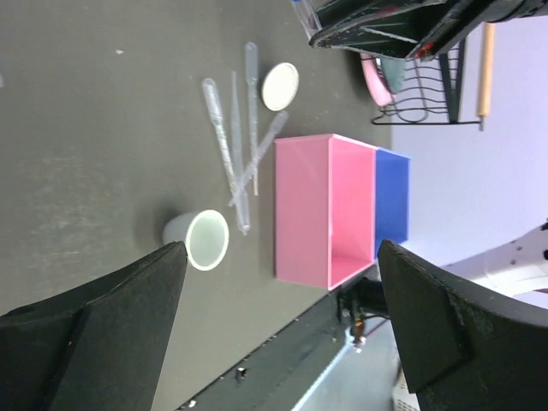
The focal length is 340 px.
With the gripper as reference, the small white cup-like dish at pixel 202,230 sits to the left.
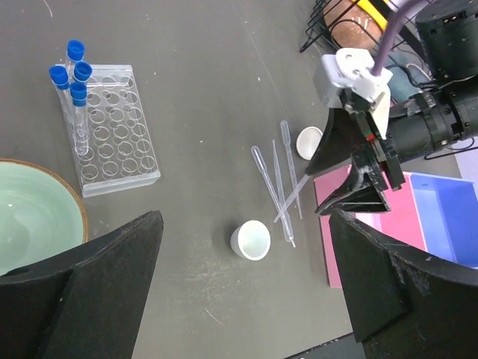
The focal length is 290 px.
With the gripper as reference, the pale green bowl at pixel 43,222 sits to the left.
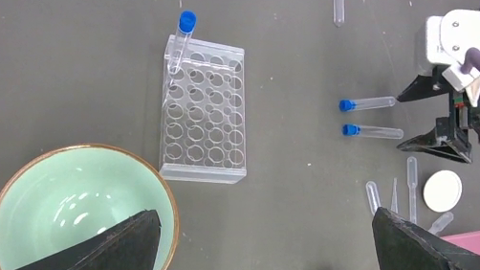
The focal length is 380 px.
With the gripper as reference, the blue cap at pixel 187,18 sits to the left.
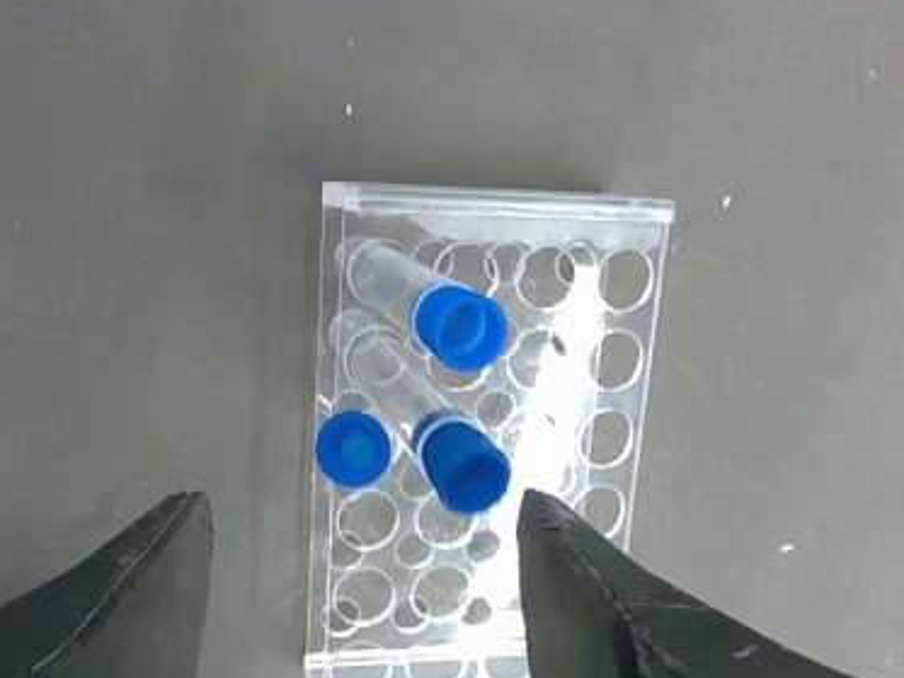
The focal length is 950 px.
With the gripper as reference, the blue cap at pixel 464,328 sits to the right.
